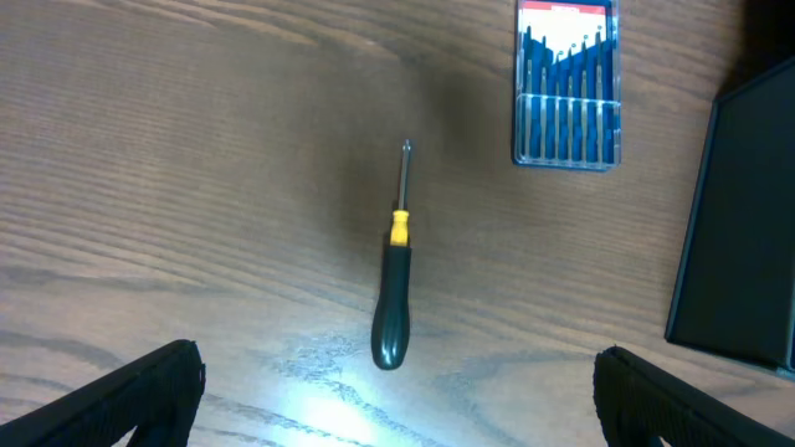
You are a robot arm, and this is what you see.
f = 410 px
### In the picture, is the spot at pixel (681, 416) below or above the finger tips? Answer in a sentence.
In the picture, the spot at pixel (681, 416) is below the finger tips.

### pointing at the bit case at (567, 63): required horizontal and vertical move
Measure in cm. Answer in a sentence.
For a straight-on approach to the bit case, shift the end effector 11.9 centimetres right and 4.9 centimetres up.

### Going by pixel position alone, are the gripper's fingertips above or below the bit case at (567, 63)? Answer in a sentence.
In the photo, the gripper's fingertips are below the bit case at (567, 63).

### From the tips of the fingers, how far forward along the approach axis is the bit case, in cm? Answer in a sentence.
To be level with the bit case, the gripper must still advance 23.8 centimetres.

